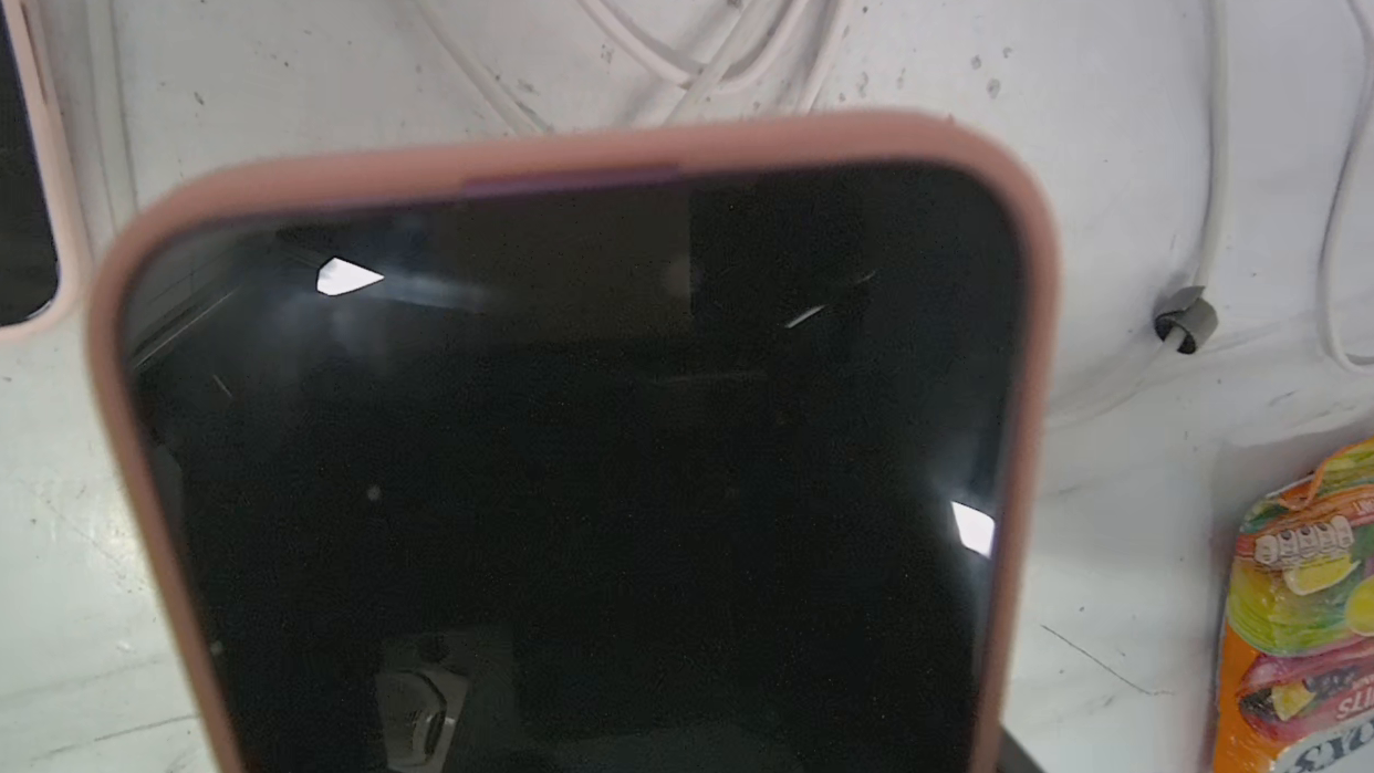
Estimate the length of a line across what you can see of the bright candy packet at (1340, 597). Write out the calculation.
Real size ≈ 13.7 cm
Endpoints: (1324, 768), (1355, 444)
Apparent size = √((1355 - 1324)² + (768 - 444)²) = 325 px
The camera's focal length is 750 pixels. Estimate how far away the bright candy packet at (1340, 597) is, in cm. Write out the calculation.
Depth = focal length × real size / apparent size = 750 × 13.7 / 325 = 31.6 cm
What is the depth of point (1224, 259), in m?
0.28
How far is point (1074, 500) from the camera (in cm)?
28.4
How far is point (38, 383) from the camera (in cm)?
16.8
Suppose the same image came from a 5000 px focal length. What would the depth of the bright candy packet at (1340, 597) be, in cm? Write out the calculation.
Depth = focal length × real size / apparent size = 5000 × 13.7 / 325 = 210.8 cm
